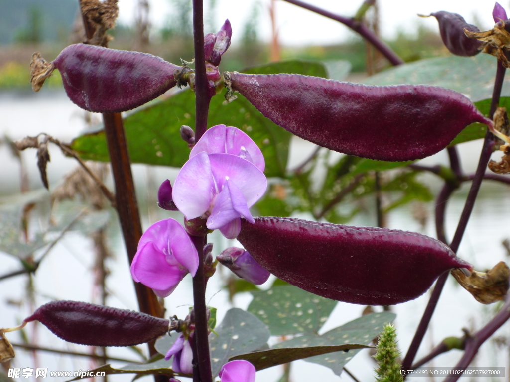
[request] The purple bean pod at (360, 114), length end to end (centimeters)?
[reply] 7.6 cm.
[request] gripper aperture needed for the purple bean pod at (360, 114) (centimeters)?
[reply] Somewhere near 2.0 cm.
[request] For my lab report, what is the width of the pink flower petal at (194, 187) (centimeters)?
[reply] I'd estimate 1.2 cm.
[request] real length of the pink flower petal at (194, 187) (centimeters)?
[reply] I make the pink flower petal at (194, 187) about 1.9 cm.
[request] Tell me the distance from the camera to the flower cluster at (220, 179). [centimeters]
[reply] Roughly 18.4 cm from the viewpoint.
